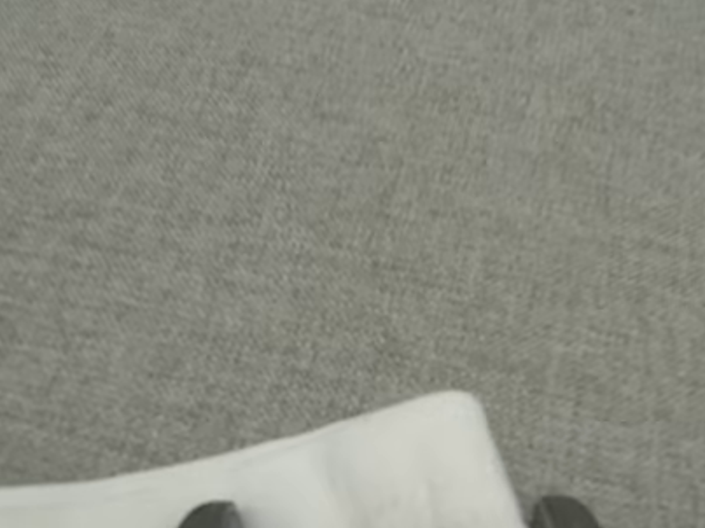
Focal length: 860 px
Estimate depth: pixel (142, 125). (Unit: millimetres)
About 141 millimetres
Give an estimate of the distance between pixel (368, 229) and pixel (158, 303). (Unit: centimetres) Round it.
About 3 centimetres
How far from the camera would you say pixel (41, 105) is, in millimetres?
About 144 millimetres
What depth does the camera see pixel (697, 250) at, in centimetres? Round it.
About 13 centimetres
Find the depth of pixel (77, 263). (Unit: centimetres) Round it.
About 12 centimetres
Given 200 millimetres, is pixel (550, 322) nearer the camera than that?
Yes
